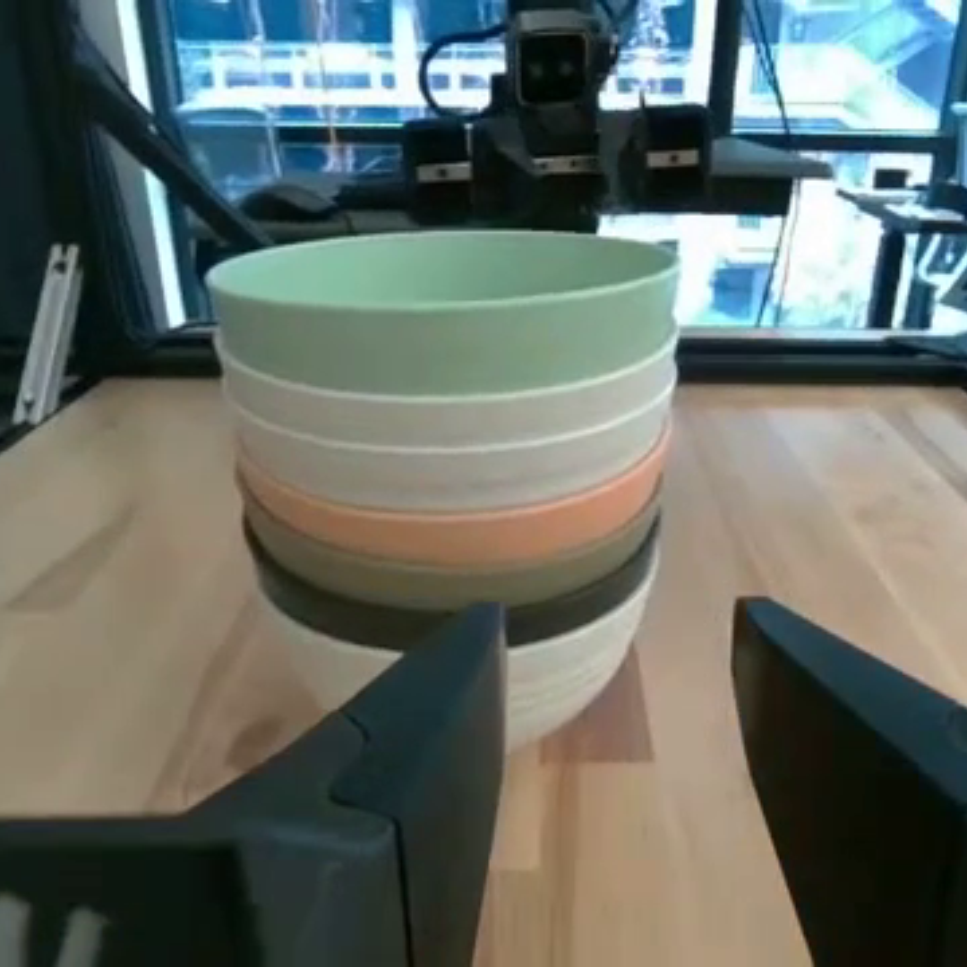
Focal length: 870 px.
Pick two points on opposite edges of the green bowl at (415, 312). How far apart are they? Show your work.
True span ≈ 12.9 cm
Opposite edges: (216, 314), (670, 314)
Apparent span = 670 - 216 = 454 px
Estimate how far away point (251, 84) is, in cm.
341.4
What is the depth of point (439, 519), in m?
0.242
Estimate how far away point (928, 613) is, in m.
0.429
